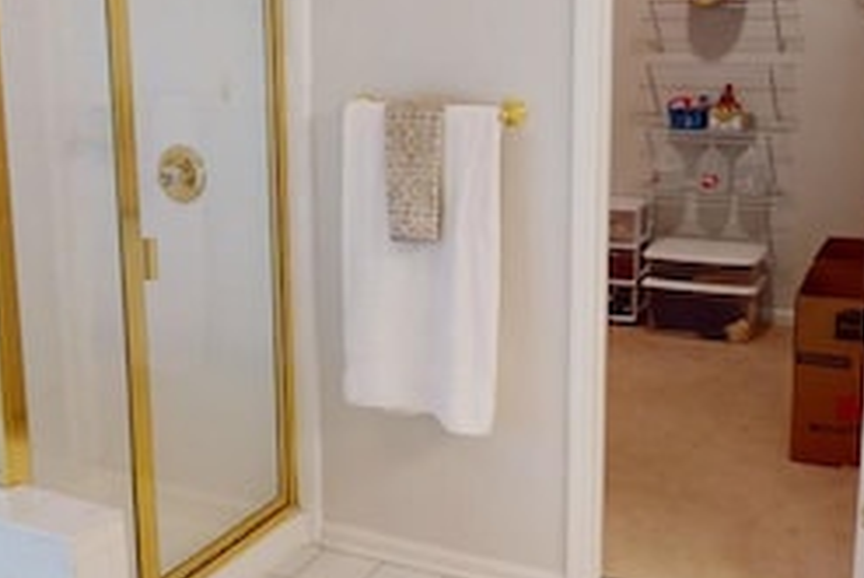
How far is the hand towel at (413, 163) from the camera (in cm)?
256.6
